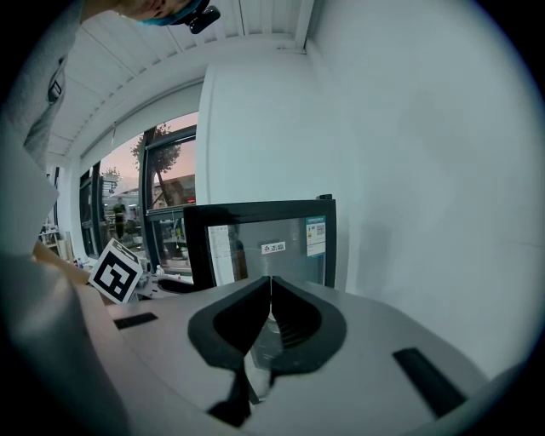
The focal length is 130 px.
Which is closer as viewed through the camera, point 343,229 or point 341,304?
point 341,304

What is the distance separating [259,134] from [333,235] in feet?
2.673

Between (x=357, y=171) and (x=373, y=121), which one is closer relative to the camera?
(x=373, y=121)

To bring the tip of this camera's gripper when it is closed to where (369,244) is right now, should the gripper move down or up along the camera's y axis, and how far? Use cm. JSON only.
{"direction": "down", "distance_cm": 10.5}

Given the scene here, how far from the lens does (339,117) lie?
69.2 centimetres

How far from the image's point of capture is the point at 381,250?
0.519 metres

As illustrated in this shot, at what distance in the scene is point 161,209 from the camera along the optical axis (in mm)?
1103

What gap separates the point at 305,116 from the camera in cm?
78.4

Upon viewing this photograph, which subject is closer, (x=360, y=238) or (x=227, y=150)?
(x=360, y=238)

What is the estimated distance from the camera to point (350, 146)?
2.190ft

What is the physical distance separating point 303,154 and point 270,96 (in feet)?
1.821

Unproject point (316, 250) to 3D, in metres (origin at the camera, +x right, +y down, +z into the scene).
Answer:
(0.126, 0.100, 0.360)

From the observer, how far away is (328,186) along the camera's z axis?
0.818 meters

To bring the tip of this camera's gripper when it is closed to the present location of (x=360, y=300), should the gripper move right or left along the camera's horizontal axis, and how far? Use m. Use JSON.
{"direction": "right", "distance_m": 0.061}

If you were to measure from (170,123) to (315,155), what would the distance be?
157.2cm

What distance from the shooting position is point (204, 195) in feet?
2.706

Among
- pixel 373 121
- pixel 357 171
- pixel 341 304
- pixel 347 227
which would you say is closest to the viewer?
pixel 341 304

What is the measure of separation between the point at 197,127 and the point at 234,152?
0.400 metres

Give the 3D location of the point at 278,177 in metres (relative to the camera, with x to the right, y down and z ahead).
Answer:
(0.031, -0.256, 0.820)

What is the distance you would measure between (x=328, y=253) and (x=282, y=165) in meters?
0.647

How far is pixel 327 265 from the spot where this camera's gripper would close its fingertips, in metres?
0.320

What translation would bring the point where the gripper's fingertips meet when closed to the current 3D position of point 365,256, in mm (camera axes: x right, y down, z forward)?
(546, 181, 532)

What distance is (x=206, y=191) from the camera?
0.823 m

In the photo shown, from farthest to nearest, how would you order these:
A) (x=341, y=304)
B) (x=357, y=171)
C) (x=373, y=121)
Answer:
1. (x=357, y=171)
2. (x=373, y=121)
3. (x=341, y=304)

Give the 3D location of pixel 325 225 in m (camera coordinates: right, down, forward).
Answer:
(0.150, 0.025, 0.353)

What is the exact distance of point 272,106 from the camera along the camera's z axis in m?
0.783

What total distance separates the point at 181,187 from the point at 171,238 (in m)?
0.587
